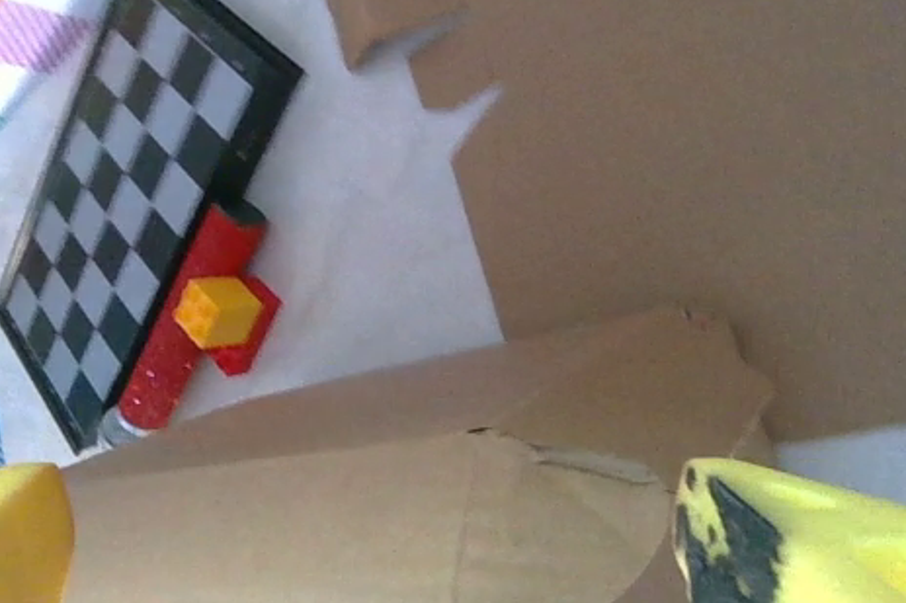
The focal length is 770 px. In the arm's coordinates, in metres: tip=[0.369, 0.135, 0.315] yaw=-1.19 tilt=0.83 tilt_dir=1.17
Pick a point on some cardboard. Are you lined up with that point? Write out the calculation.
Cardboard: pixel (452, 510)
Where the gripper would land if lowered straight down: (801, 338)
Error right in the picture: about -0.034 m
Error up in the picture: about -0.023 m
Picture right, in the arm's axes = (cos(yaw), sin(yaw)) = (cos(-1.19), sin(-1.19)) = (0.372, -0.928)
Picture up, in the arm's axes = (-sin(yaw), cos(yaw)) = (0.928, 0.372)
Move = error right * picture right + error up * picture up = -0.034 * (0.372, -0.928) + (-0.023) * (0.928, 0.372) = (-0.034, 0.023) m
Target = tip + move = (0.369, 0.135) + (-0.034, 0.023) = (0.335, 0.158) m
Length of the move = sqrt((-0.034)^2 + 0.023^2) = 0.041 m
Lined up (within 0.02 m)? 0.041 >= 0.02, so no
